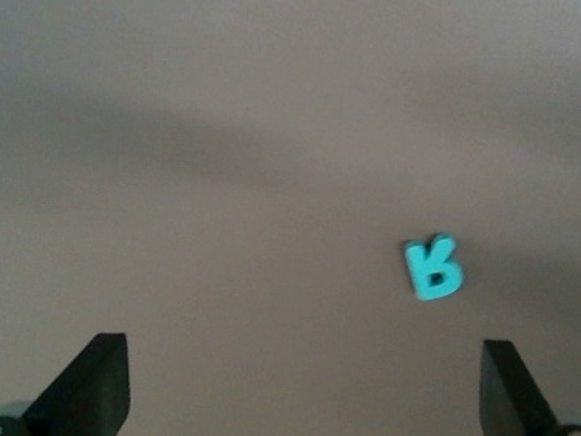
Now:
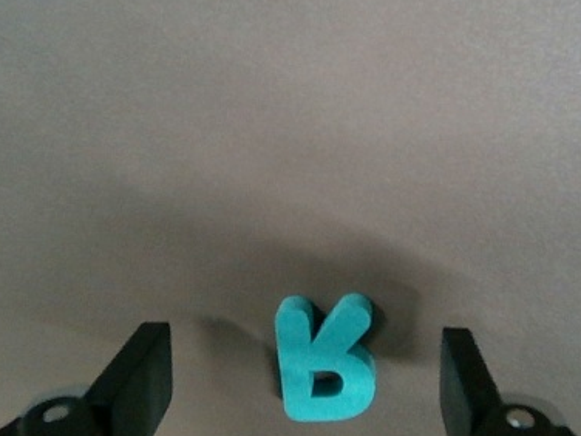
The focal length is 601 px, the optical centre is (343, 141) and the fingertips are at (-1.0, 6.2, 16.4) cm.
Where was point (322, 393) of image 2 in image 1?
[435, 284]
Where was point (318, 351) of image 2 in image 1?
[429, 264]
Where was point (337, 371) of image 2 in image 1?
[441, 272]
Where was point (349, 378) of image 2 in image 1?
[449, 274]
